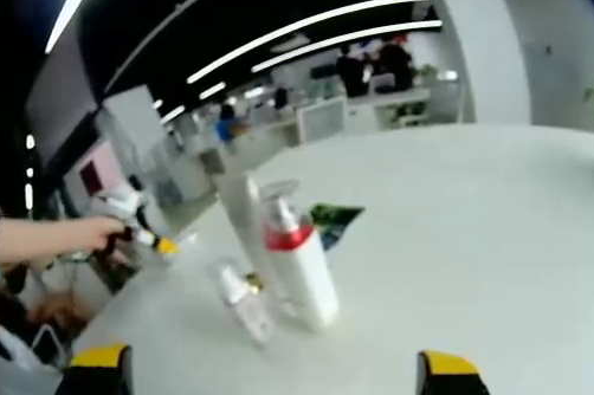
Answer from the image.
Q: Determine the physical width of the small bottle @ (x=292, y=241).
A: 4.8 cm
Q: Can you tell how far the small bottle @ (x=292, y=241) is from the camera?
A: 20.9 cm
